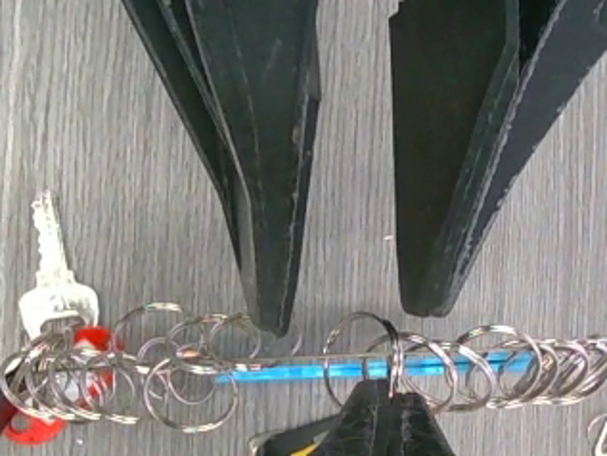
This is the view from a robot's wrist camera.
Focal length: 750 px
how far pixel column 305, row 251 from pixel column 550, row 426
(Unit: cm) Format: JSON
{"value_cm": 14.8}
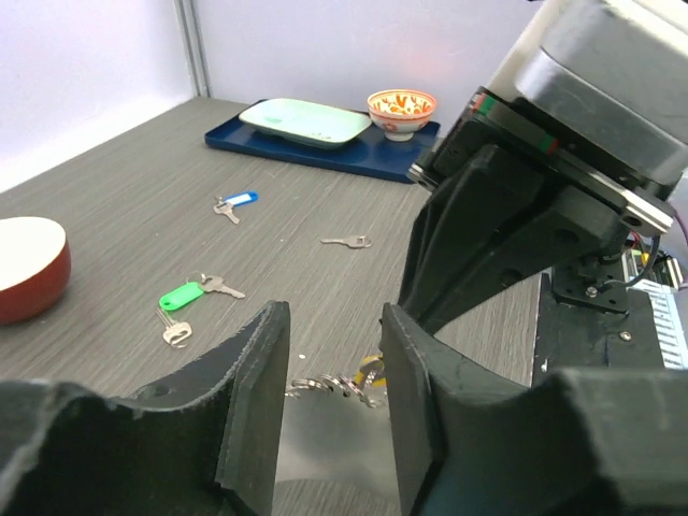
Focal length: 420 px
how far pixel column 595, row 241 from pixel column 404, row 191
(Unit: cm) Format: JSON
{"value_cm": 46.2}
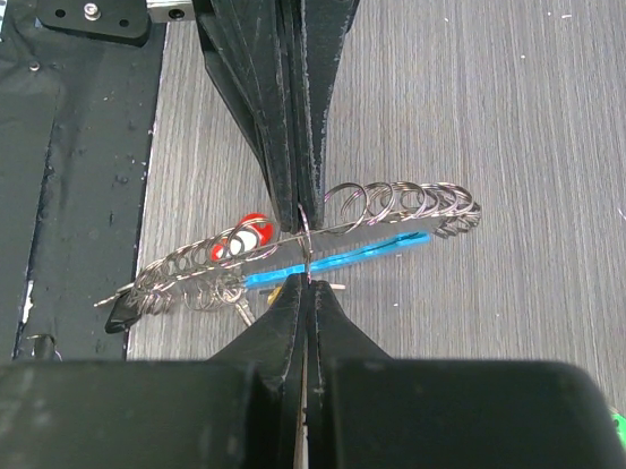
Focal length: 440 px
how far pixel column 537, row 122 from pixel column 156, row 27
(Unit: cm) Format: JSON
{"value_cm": 30.2}
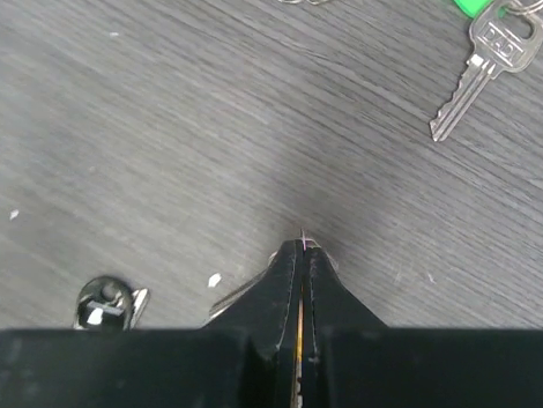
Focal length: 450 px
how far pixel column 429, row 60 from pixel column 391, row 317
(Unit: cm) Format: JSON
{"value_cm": 9.5}
